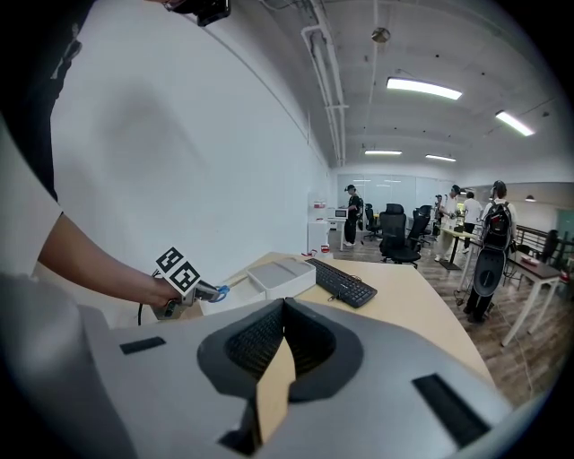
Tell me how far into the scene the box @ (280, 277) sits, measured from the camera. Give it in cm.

I'd estimate 50.3 cm.

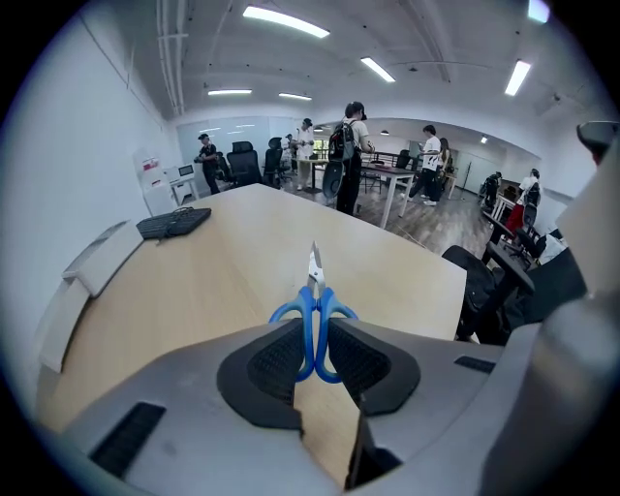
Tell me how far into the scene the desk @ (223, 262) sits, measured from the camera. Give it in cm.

I'd estimate 24.6 cm.

